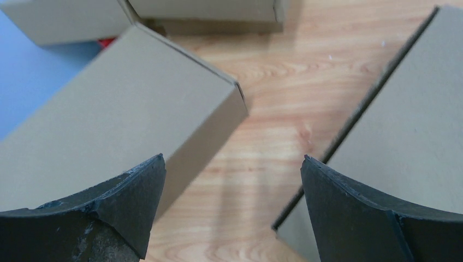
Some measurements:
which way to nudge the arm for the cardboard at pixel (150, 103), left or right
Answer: left
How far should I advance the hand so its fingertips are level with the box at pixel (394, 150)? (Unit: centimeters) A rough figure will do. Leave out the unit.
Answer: 2
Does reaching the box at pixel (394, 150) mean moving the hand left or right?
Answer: right
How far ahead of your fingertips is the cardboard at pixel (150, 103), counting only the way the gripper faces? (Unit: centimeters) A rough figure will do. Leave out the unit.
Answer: 10
